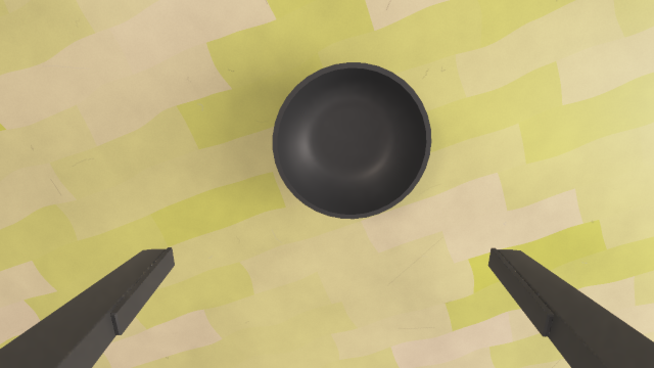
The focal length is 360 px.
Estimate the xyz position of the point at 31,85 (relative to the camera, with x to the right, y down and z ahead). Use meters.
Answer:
(-0.187, -0.062, 0.227)

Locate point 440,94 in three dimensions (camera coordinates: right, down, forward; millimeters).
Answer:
(72, -57, 228)

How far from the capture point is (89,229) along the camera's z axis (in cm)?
25.8

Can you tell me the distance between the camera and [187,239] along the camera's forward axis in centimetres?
26.1

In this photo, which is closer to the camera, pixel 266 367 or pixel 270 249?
pixel 270 249

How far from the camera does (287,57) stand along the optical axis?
0.727ft

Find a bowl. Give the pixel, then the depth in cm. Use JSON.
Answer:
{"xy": [352, 140], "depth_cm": 23.4}

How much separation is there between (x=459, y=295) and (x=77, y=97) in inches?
11.81

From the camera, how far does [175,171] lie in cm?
24.4

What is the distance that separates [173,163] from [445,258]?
204 millimetres

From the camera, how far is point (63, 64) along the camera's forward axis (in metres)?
0.223

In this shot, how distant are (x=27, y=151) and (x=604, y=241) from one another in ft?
1.337

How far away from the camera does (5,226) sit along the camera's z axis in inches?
10.14

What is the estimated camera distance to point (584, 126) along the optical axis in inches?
9.23

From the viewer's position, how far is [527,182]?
0.247 metres

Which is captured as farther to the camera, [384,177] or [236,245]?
[236,245]

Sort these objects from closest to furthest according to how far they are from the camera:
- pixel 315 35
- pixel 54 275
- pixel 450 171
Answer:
1. pixel 315 35
2. pixel 450 171
3. pixel 54 275

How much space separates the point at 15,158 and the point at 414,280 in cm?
29.1
